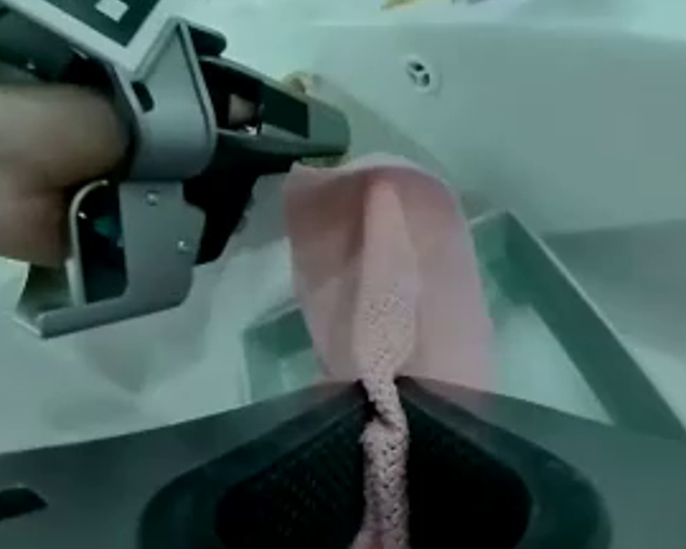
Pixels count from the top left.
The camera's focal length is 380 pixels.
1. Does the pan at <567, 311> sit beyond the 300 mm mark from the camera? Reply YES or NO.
NO
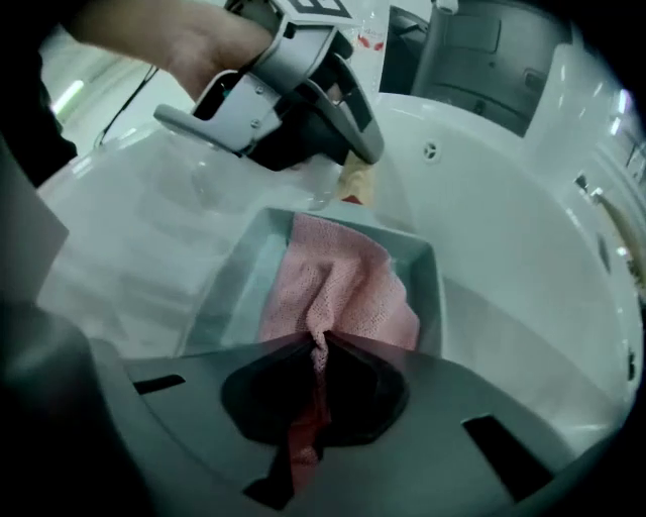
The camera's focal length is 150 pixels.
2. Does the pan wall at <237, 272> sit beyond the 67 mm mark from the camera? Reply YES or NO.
YES
